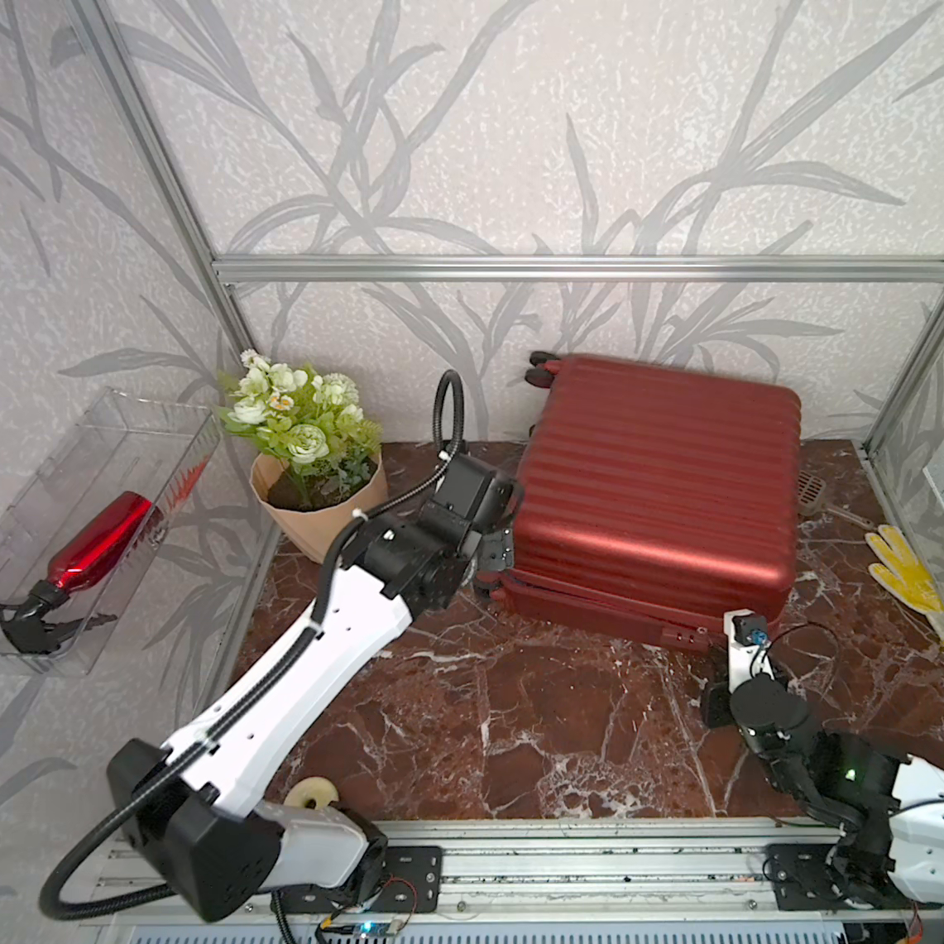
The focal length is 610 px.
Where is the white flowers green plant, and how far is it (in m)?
(328, 443), 0.869 m
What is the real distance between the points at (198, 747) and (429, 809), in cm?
47.6
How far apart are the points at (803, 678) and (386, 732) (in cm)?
62.2
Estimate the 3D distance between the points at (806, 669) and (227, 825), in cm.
81.0
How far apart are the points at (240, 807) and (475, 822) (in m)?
0.47
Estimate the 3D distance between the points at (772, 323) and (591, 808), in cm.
83.3
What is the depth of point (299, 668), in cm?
44.1
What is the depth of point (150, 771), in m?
0.40
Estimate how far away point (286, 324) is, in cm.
105.7
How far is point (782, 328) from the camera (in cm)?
108.4
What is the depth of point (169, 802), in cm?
44.4
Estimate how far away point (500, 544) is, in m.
0.68
